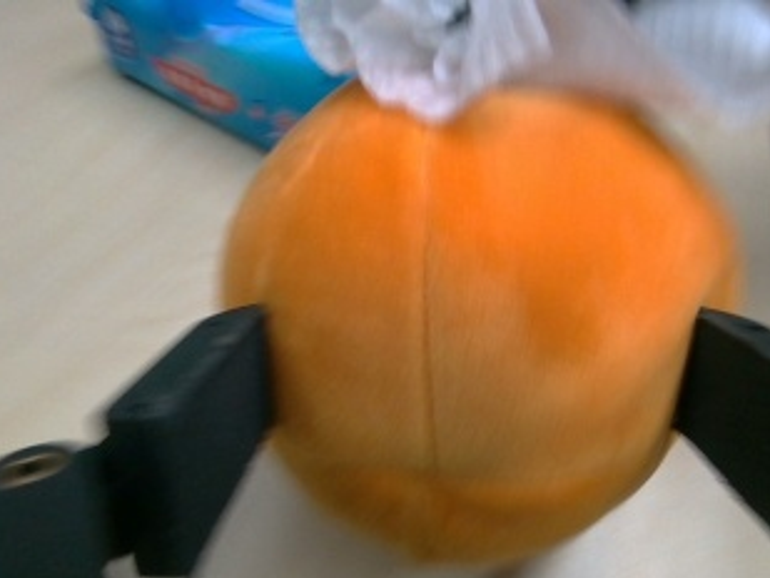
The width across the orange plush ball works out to 3.1 inches.
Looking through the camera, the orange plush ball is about 3.2 inches away.
